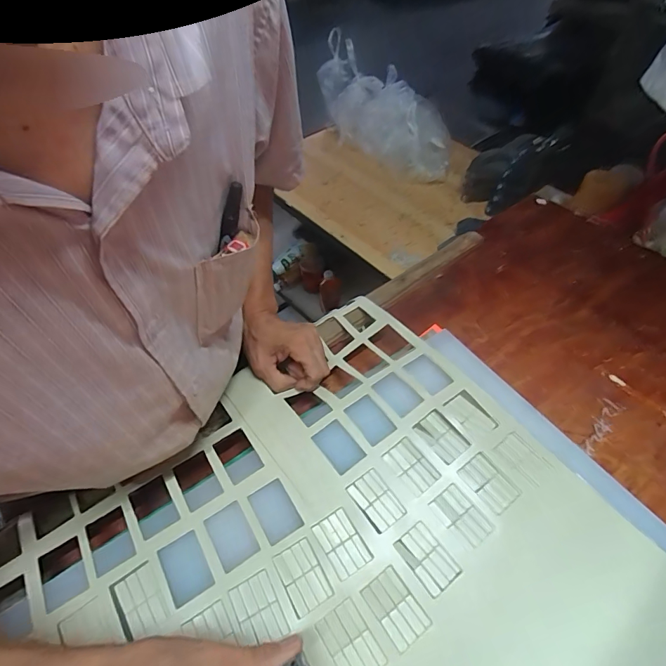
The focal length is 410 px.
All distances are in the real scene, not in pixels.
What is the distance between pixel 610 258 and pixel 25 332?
795 millimetres

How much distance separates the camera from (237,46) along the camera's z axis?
27.2cm

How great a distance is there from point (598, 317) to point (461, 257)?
0.729 feet

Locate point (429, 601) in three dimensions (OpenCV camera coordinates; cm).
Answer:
(8.5, 23.5, 35.9)

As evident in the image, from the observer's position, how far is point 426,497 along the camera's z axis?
0.41 m

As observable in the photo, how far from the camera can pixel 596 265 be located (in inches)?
26.37

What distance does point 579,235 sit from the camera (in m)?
0.73

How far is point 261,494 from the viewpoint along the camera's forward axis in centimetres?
41.4

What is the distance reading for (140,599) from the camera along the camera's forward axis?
0.36 m

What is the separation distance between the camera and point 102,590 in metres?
0.36

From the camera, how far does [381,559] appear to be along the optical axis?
0.38m

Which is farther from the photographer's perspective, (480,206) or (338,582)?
(480,206)

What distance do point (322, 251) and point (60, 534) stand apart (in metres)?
1.22

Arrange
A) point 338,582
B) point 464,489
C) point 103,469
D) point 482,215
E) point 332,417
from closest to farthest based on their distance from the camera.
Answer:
point 103,469 < point 338,582 < point 464,489 < point 332,417 < point 482,215

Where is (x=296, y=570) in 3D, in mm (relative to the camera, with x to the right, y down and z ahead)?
(-34, 217, 375)

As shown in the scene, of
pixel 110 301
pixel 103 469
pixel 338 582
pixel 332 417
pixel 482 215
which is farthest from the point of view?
pixel 482 215

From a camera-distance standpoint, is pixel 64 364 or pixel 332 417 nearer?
pixel 64 364

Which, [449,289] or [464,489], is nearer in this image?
[464,489]

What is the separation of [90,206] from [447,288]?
54.4 centimetres

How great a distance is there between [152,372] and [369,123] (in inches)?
48.45

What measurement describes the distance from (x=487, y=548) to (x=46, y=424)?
37.7 centimetres

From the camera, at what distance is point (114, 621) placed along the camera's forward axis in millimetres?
351

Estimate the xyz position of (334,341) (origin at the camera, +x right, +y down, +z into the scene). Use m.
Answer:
(0.001, 0.011, 0.576)
